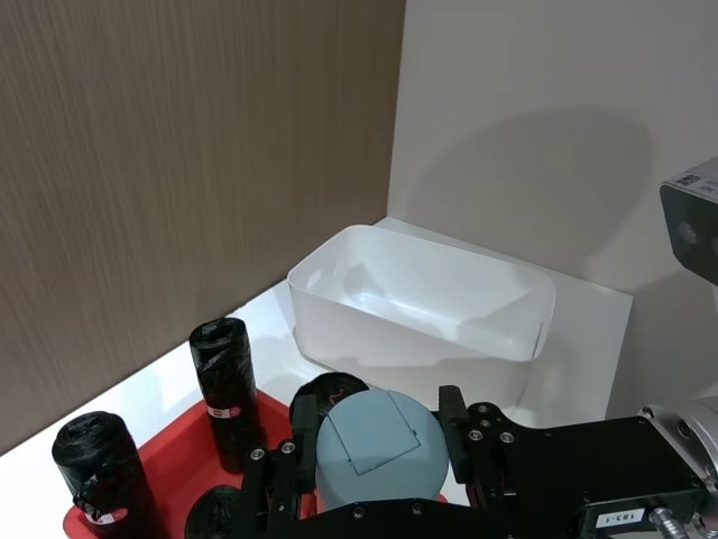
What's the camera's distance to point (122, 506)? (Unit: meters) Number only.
0.307
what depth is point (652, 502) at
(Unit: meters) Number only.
0.187
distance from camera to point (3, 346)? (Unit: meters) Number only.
0.413
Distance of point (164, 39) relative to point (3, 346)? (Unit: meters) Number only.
0.335
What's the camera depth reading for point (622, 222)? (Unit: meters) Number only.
0.706
